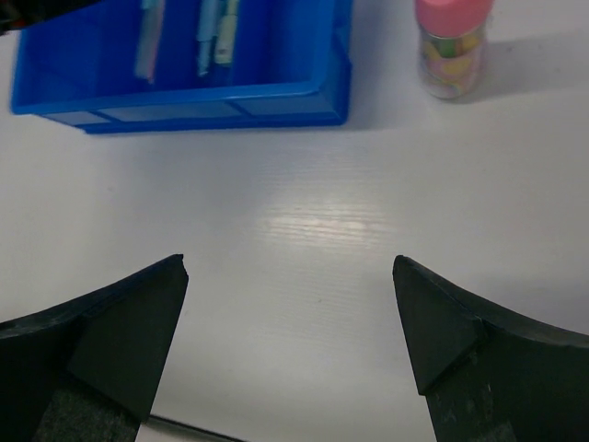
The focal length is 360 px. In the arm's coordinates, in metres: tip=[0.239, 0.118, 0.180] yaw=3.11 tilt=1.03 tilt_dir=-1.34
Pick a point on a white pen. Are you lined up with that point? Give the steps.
White pen: at (203, 60)
Spot straight below the gripper: (376, 261)
Error right in the picture ≈ -0.164 m
Error up in the picture ≈ 0.201 m
Picture right, in the arm's axes = (cos(yaw), sin(yaw)) = (cos(3.11), sin(3.11)) = (-1.000, 0.032)
Picture up, in the arm's axes = (-sin(yaw), cos(yaw)) = (-0.032, -1.000)
Move = error right × picture right + error up × picture up = -0.164 × (-1.000, 0.032) + 0.201 × (-0.032, -1.000) = (0.158, -0.206) m
Goal = tip + move = (0.239, 0.118) + (0.158, -0.206) = (0.397, -0.088) m
Distance to move = √(0.158² + (-0.206)²) = 0.260 m
Lined up (within 0.02 m)? 0.260 ≥ 0.02, so no
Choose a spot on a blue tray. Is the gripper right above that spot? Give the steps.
Blue tray: at (76, 80)
Spot straight below the gripper: (376, 261)
Error right in the picture ≈ -0.329 m
Error up in the picture ≈ 0.203 m
Picture right, in the arm's axes = (cos(yaw), sin(yaw)) = (cos(3.11), sin(3.11)) = (-1.000, 0.032)
Picture up, in the arm's axes = (-sin(yaw), cos(yaw)) = (-0.032, -1.000)
Move = error right × picture right + error up × picture up = -0.329 × (-1.000, 0.032) + 0.203 × (-0.032, -1.000) = (0.323, -0.214) m
Goal = tip + move = (0.239, 0.118) + (0.323, -0.214) = (0.562, -0.096) m
Distance to move = √(0.323² + (-0.214)²) = 0.387 m
Lined up (within 0.02 m)? 0.387 ≥ 0.02, so no
